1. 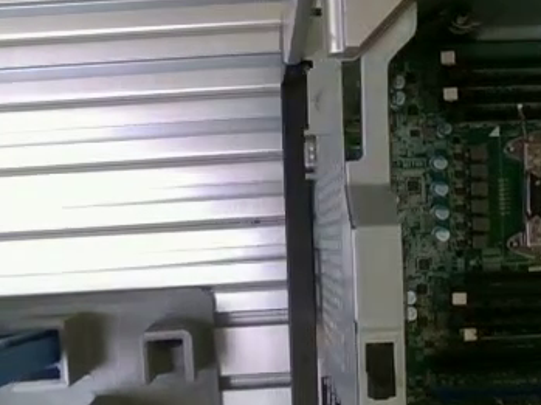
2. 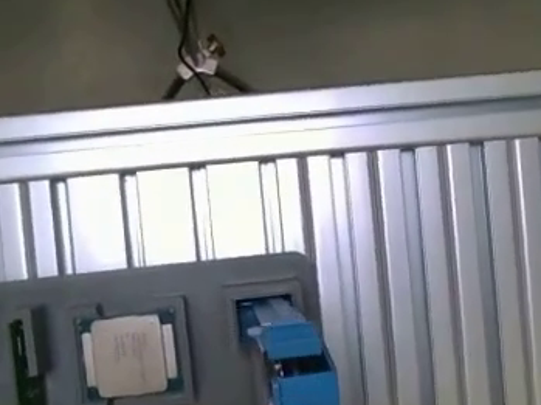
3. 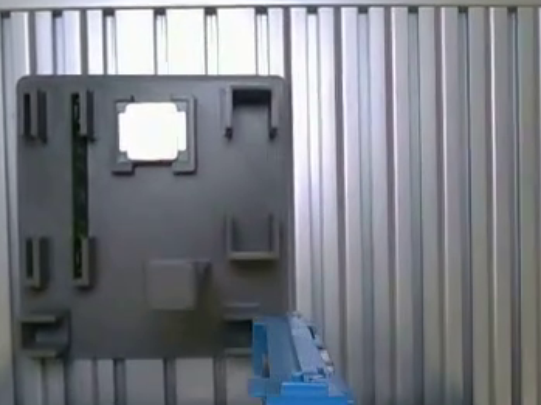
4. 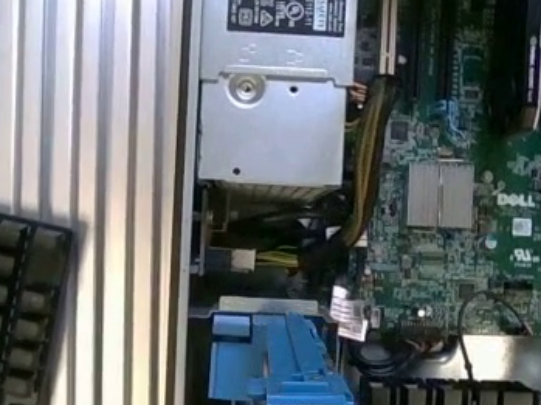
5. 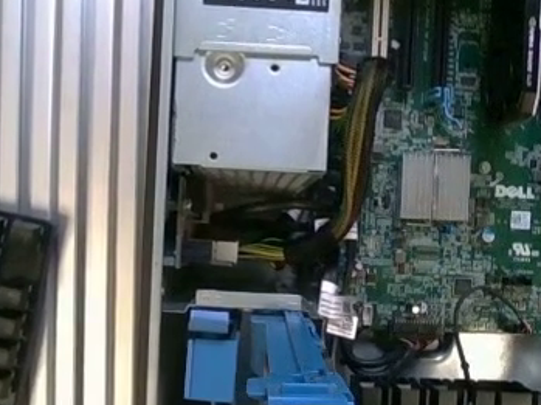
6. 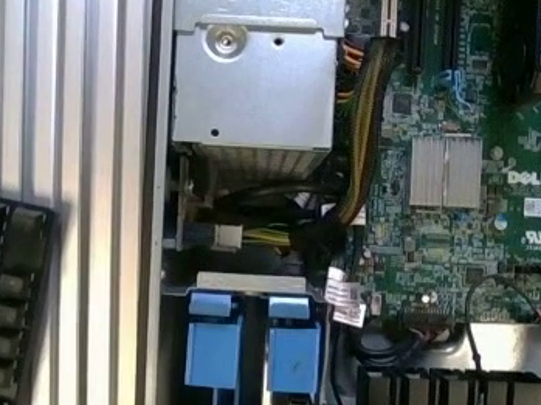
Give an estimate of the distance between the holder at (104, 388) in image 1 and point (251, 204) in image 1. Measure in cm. Approximately 14.5 cm.
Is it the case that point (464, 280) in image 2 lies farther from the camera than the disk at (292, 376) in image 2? Yes.
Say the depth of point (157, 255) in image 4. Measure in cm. Depth: 43.5 cm.
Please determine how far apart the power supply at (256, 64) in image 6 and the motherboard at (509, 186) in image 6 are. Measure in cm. About 22.1 cm, straight-line.
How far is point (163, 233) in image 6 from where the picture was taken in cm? Approximately 24.1 cm.
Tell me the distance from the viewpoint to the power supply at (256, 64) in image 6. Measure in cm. The depth is 24.4 cm.
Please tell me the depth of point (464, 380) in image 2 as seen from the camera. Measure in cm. About 34.2 cm from the camera.
